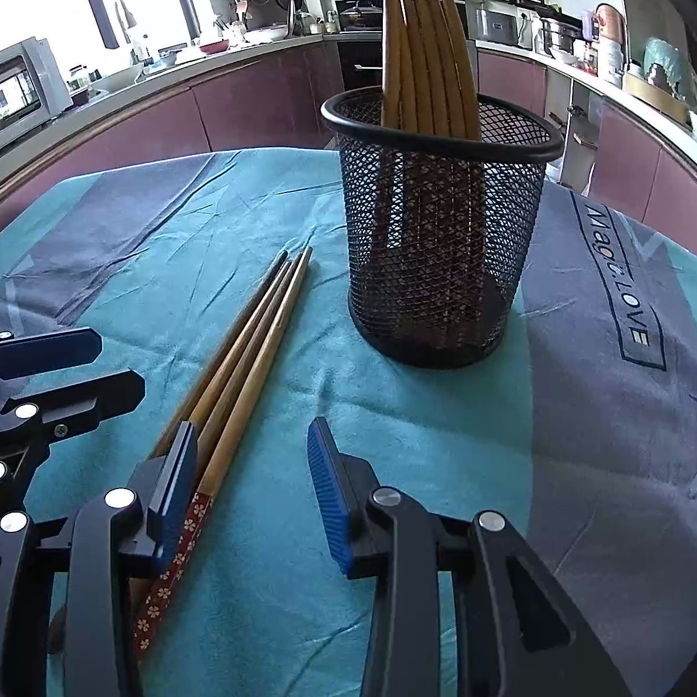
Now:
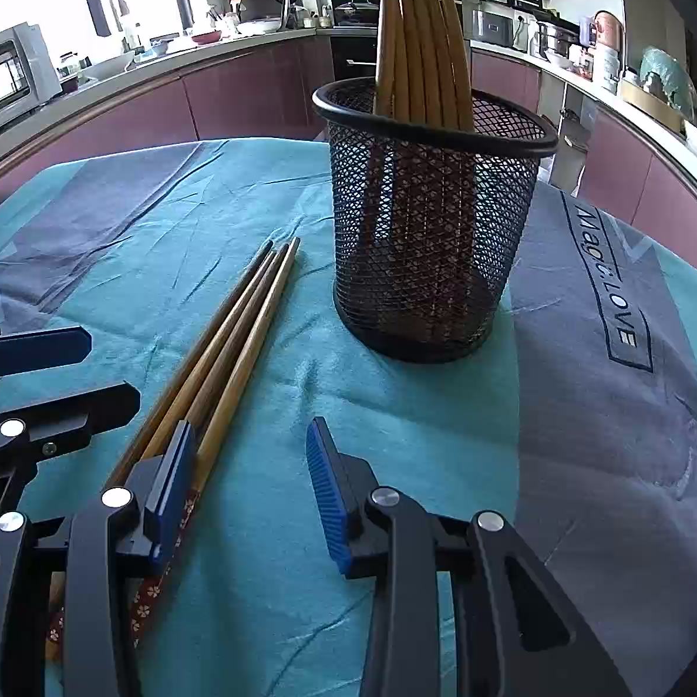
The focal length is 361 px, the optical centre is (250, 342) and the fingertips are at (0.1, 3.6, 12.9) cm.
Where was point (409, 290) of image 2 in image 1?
[422, 298]
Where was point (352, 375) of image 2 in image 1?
[367, 382]
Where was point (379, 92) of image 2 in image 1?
[386, 100]
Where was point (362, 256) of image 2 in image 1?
[374, 265]
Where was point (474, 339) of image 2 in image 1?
[488, 343]
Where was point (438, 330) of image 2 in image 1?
[452, 336]
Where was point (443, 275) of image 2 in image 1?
[455, 281]
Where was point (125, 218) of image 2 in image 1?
[141, 230]
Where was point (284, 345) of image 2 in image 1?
[300, 354]
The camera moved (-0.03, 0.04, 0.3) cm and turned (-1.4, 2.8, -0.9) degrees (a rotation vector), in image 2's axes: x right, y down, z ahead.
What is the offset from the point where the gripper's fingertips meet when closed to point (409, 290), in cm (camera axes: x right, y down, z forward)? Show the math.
Match in image 1: (422, 298)
Lens distortion: too large to triangulate
Depth by eye ≈ 12.2 cm
Right of the camera ≈ 5.8 cm
Down from the camera ≈ -1.9 cm
Offset = (right, down, depth) - fingertips = (5.8, -1.9, 12.2) - (0.1, 3.6, 12.9) = (5.7, -5.5, -0.7) cm
Between the fingers? no
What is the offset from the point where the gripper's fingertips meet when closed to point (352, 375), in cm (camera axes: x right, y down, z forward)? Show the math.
Match in image 1: (367, 382)
Lens distortion: small
With the camera's turn undone = (367, 382) rotated by (1.4, -2.8, 0.9) degrees = (347, 374)
Parallax in x = 347 - 352 = -5 px, too small to triangulate
Depth by eye ≈ 14.2 cm
Right of the camera = (x - centre x) · depth / focal length = (352 - 250) · 14.2 / 361 = 4.0 cm
Down from the camera = (y - centre y) · depth / focal length = (375 - 342) · 14.2 / 361 = 1.3 cm
Offset = (right, down, depth) - fingertips = (4.0, 1.3, 14.2) - (0.1, 3.6, 12.9) = (3.9, -2.3, 1.3) cm
Between the fingers? no
